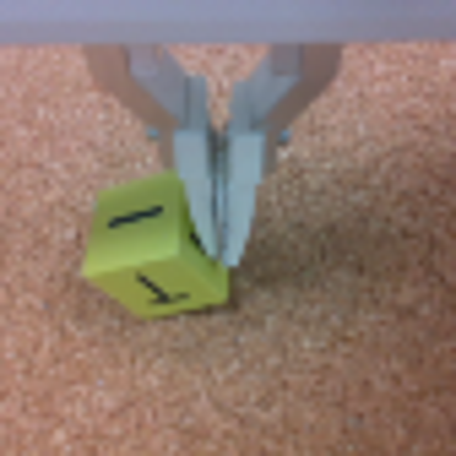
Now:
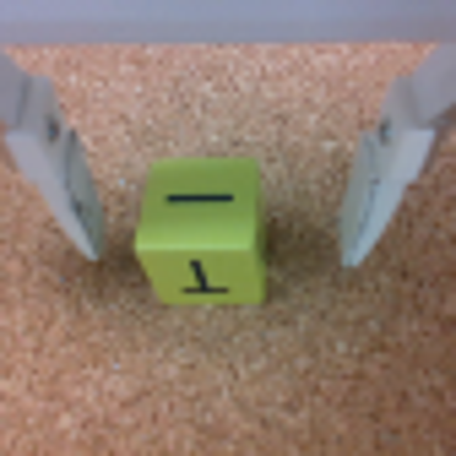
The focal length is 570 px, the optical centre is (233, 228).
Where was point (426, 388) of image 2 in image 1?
[386, 374]
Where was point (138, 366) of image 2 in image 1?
[122, 379]
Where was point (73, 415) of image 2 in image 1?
[65, 430]
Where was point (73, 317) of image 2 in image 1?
[58, 339]
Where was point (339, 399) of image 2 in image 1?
[307, 391]
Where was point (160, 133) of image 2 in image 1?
[126, 156]
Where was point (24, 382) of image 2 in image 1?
[19, 404]
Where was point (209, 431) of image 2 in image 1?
[190, 433]
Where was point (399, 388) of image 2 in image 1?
[361, 376]
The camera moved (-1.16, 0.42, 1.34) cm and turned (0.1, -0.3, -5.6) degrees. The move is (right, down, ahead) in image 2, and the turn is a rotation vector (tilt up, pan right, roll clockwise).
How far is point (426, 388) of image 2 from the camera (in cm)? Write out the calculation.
Same point in image 1: (386, 374)
Lens distortion: small
Without the rotation = (386, 374) rotated by (-0.1, 0.3, 5.6) degrees = (374, 390)
Parallax in x = 374 - 426 = -52 px
Pixels from centre = 374 - 233 = 141 px
Depth = (focal length × move right - pixels from centre × move ahead) / parallax = (570 × (-1.16) - 141 × 1.34) / (-52) = (-661.2 - 188.94) / (-52) = -850.14 / (-52) = 16.3 cm
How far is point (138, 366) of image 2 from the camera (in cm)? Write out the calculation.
Same point in image 1: (122, 379)
Lens distortion: small
Without the rotation = (122, 379) rotated by (-0.1, 0.3, 5.6) degrees = (111, 368)
Parallax in x = 111 - 138 = -27 px
Pixels from centre = 111 - 233 = -122 px
Depth = (focal length × move right - pixels from centre × move ahead) / parallax = (570 × (-1.16) - (-122) × 1.34) / (-27) = (-661.2 - (-163.48)) / (-27) = -497.72 / (-27) = 18.4 cm
